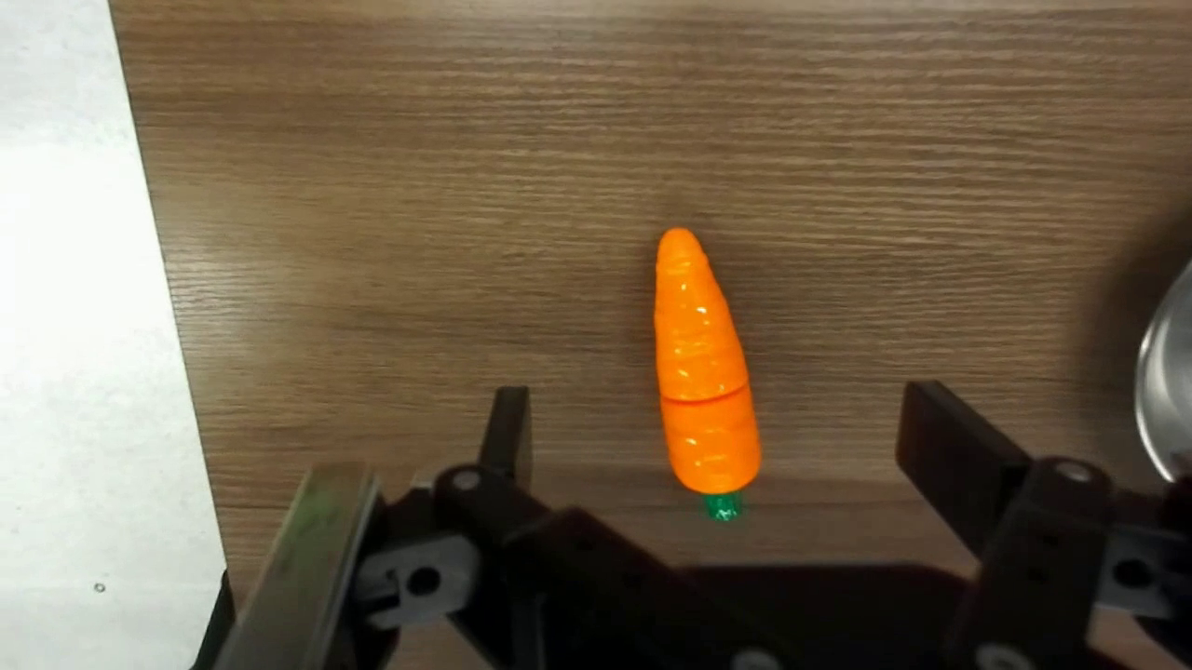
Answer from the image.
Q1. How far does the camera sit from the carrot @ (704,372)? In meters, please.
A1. 0.240

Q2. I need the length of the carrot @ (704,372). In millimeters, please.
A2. 99

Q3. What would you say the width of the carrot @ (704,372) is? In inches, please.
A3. 1.3

